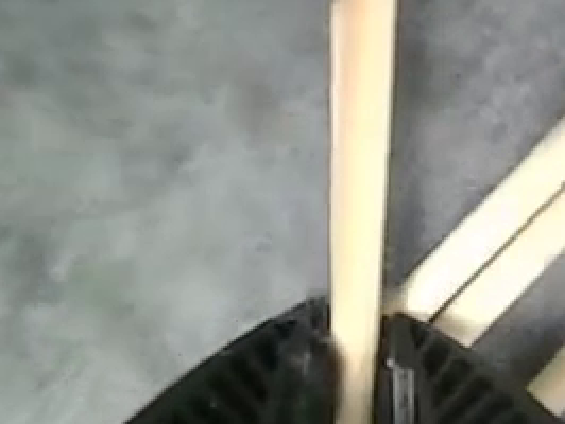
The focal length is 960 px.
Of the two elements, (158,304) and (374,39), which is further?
(158,304)

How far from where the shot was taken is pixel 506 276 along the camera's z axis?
122 millimetres

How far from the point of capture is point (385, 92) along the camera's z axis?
0.363ft

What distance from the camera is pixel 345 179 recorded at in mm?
116

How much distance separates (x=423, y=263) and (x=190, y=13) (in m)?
0.043

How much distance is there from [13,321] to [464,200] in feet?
0.197

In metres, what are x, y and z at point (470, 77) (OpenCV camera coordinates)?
(0.022, -0.016, 0.113)

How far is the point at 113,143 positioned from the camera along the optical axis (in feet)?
0.391

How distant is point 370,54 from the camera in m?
0.108

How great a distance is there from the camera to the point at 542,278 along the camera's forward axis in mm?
124

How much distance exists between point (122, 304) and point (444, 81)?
0.051 meters

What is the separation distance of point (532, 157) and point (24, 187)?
6.2 cm

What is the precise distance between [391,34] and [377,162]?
1.5cm

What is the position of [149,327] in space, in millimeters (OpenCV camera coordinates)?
(-17, 15, 130)

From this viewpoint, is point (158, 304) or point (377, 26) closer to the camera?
point (377, 26)

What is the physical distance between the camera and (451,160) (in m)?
0.118

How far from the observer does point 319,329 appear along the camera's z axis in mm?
120

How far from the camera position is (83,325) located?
0.130m

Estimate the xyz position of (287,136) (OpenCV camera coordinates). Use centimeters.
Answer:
(0.1, -0.9, 11.8)
